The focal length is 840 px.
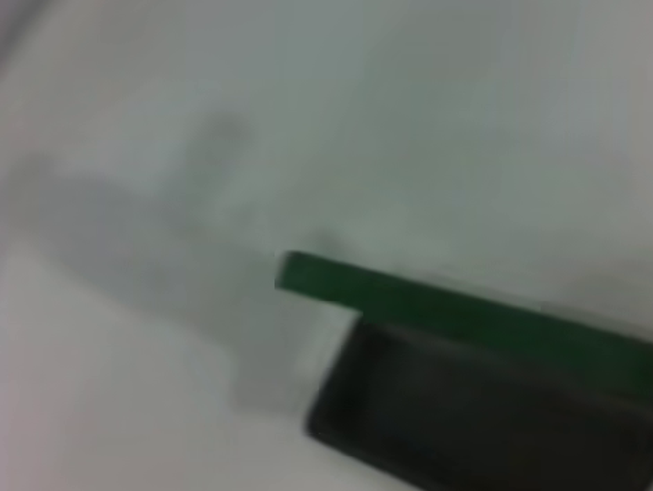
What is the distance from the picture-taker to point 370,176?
449 millimetres

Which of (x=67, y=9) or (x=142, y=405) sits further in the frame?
(x=67, y=9)

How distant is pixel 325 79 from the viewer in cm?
50.8

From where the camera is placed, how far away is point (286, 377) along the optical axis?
42.1 cm

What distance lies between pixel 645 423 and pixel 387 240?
157 millimetres

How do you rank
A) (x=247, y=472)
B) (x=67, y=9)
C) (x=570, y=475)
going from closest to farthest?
(x=570, y=475)
(x=247, y=472)
(x=67, y=9)

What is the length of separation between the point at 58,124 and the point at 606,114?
42.8 centimetres

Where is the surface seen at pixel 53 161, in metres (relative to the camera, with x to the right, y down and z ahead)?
(-0.199, -0.061, 0.628)

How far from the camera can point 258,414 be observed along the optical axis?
16.53 inches

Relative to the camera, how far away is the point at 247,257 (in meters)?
0.477

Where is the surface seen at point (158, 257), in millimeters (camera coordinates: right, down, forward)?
(-102, 7, 518)

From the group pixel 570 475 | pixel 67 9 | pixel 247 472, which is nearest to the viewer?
pixel 570 475

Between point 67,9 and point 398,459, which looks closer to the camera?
point 398,459

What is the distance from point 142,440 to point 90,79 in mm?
325

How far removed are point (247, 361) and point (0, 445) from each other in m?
0.176

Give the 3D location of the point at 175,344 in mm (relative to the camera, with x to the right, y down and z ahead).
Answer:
(-84, 55, 476)

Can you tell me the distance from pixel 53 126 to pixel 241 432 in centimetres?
34.1

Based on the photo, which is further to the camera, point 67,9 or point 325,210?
point 67,9

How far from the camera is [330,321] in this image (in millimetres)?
422

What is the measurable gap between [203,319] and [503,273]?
0.592 ft

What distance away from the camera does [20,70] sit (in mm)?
722

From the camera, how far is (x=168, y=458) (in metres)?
0.439

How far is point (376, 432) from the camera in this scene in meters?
0.378
